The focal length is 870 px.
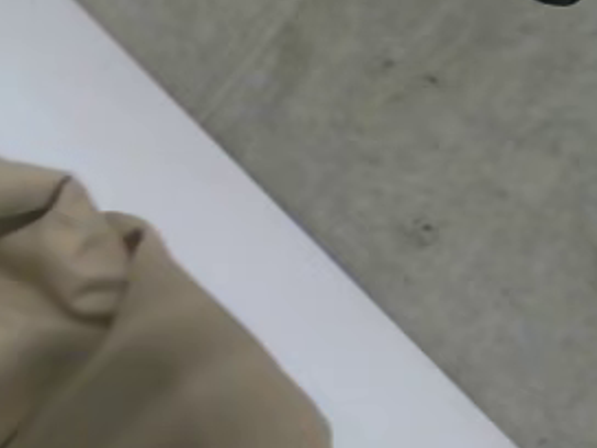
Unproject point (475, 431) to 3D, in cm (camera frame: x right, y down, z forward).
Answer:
(13.6, 16.0, 66.6)

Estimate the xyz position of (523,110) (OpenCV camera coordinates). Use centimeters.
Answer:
(17.0, -8.6, 65.8)

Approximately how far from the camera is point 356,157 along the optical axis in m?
0.716

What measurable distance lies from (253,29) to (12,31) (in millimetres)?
195

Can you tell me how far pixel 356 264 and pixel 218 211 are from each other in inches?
5.22

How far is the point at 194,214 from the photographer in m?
0.647

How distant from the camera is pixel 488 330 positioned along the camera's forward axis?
69.4cm

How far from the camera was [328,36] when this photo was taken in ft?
2.327

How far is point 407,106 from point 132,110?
0.222m

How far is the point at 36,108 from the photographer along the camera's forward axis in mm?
627

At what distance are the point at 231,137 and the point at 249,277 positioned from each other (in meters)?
0.176

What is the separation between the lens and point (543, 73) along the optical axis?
0.648 metres

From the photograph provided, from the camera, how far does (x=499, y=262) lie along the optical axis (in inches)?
26.88

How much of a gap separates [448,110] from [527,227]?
0.109m

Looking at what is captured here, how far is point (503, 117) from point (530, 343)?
179 millimetres

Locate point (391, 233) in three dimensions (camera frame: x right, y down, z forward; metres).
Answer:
(0.077, 0.008, 0.714)

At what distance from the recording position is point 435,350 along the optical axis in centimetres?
71.3

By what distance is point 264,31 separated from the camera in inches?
28.76
